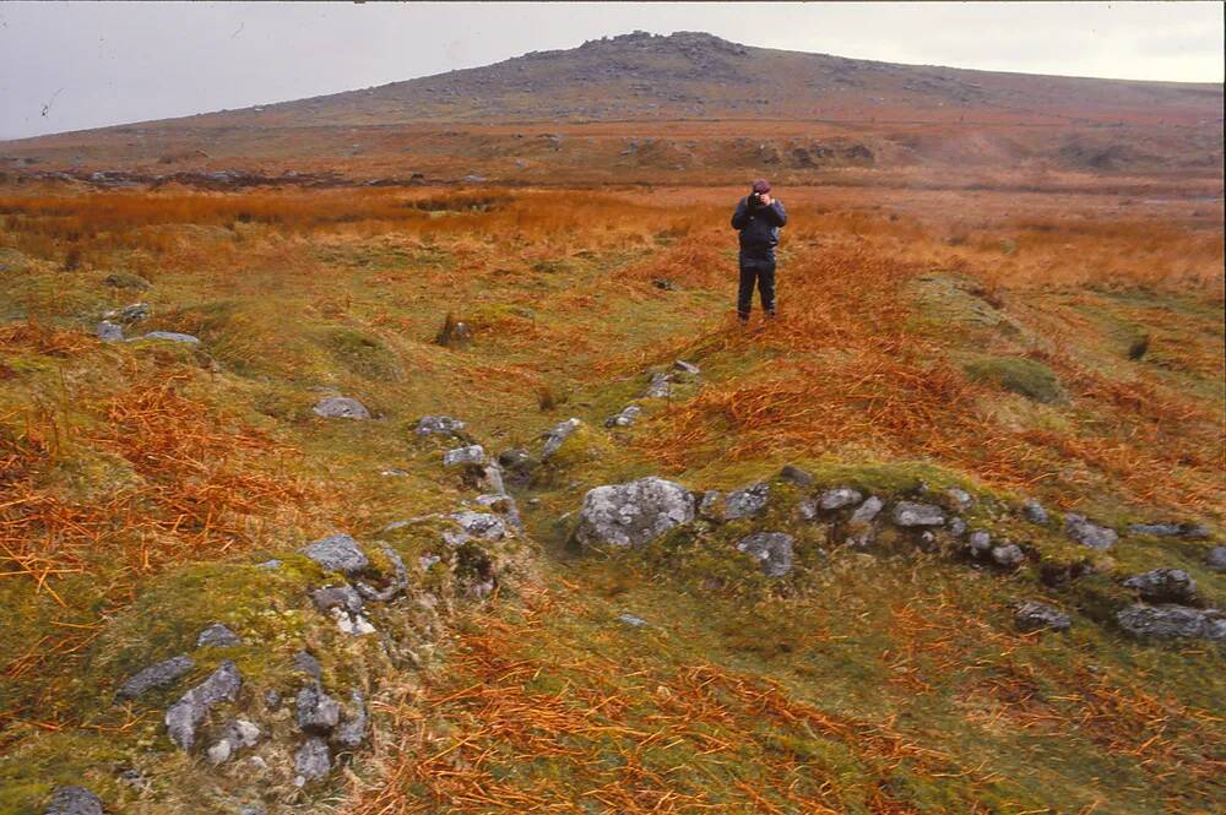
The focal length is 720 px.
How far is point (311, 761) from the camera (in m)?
2.910
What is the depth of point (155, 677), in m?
2.945
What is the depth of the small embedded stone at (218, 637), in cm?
310.5
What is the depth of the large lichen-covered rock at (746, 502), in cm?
544.5
